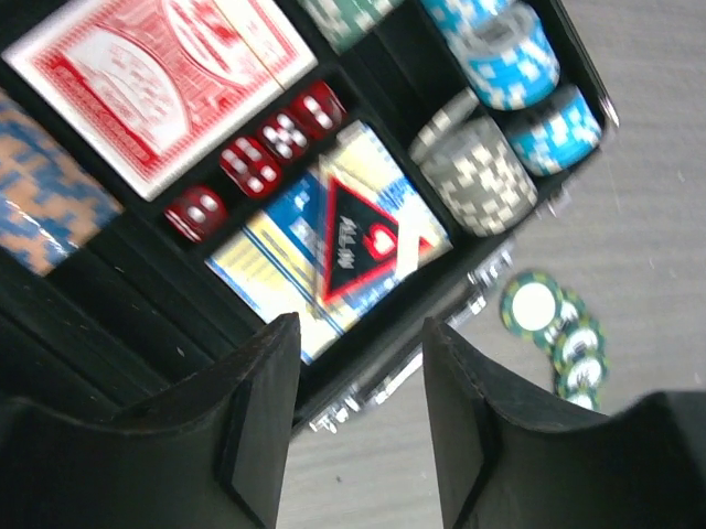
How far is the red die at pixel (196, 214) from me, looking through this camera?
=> about 19.3 cm
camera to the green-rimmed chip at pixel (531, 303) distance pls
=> about 28.1 cm
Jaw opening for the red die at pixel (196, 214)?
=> about 2.2 cm
